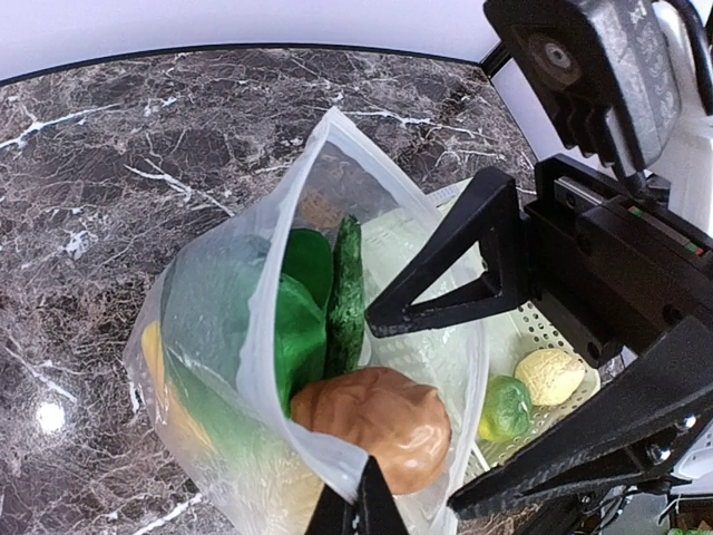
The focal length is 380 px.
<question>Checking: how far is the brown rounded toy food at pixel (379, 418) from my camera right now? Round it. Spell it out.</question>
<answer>fourteen centimetres</answer>
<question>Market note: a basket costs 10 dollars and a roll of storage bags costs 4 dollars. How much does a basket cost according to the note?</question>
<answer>10 dollars</answer>
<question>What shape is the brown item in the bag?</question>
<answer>It is rounded and lumpy, a bit like a potato.</answer>
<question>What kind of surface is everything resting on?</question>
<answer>Everything rests on a dark brown, marble-patterned surface with white veins.</answer>
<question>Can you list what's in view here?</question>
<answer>There is a translucent bag holding green, brown and yellow items, a pale perforated basket with a green and a pale yellow fruit-like item, and black robot grippers.</answer>
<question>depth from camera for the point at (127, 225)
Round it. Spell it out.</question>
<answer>thirty-two centimetres</answer>
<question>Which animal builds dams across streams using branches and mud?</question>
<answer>The beaver</answer>
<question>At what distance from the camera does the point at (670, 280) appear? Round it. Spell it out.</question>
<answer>eight centimetres</answer>
